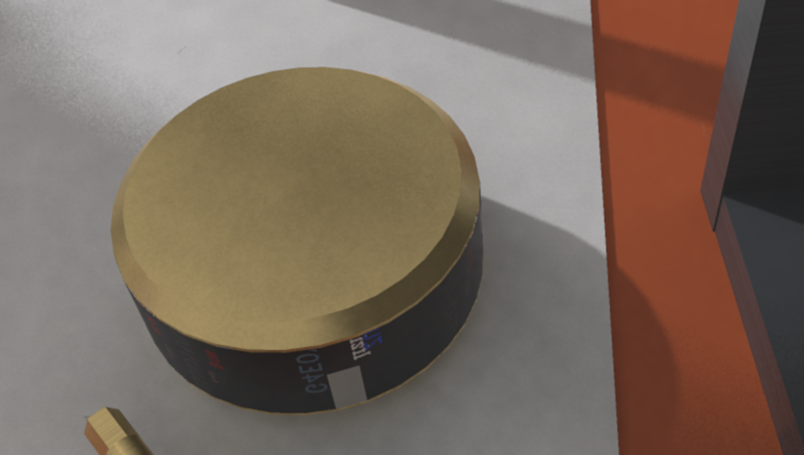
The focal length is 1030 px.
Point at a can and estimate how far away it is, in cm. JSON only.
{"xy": [302, 239], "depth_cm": 22.3}
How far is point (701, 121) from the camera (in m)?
0.286
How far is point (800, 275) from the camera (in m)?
0.234
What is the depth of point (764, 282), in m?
0.233
